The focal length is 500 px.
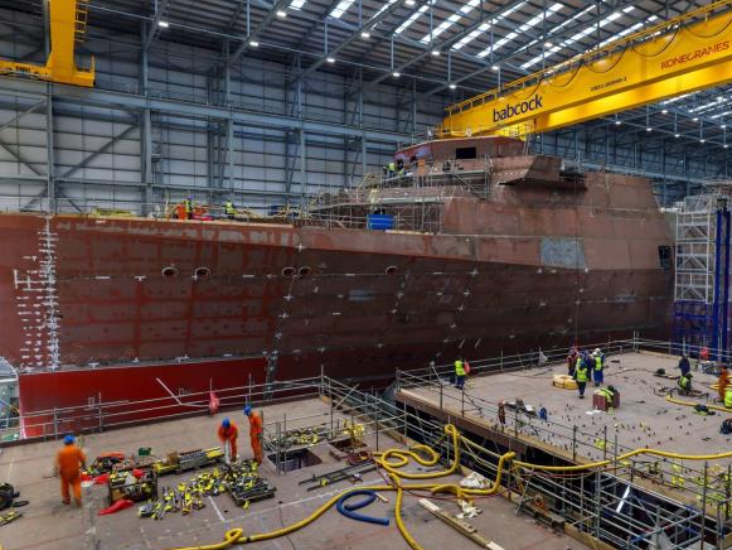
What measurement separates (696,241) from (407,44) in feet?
49.8

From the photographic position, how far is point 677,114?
3210 cm

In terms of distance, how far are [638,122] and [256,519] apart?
40.1m

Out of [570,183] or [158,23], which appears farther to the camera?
[158,23]

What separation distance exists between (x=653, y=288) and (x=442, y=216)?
10067mm

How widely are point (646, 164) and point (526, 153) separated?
3080 cm

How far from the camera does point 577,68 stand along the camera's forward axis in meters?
17.9

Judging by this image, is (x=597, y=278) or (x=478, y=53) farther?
(x=478, y=53)

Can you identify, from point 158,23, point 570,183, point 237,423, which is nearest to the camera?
point 237,423

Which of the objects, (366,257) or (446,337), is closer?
(366,257)

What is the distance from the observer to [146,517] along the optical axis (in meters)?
6.77

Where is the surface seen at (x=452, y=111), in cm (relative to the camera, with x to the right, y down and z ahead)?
(488, -909, 2738)

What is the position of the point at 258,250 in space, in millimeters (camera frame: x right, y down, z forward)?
(-2332, -571, 11218)

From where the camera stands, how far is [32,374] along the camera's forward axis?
11204mm

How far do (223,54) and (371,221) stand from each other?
16175mm

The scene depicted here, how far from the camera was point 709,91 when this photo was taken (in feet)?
93.0

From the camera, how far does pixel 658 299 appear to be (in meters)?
19.0

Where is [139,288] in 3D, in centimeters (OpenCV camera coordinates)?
(-481, 25, 1100)

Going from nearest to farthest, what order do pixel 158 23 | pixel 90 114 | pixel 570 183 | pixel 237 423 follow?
pixel 237 423
pixel 570 183
pixel 158 23
pixel 90 114

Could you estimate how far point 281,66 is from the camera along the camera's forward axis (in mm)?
26731

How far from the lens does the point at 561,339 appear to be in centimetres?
1674

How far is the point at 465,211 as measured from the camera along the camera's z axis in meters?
14.0

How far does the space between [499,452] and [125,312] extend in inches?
333
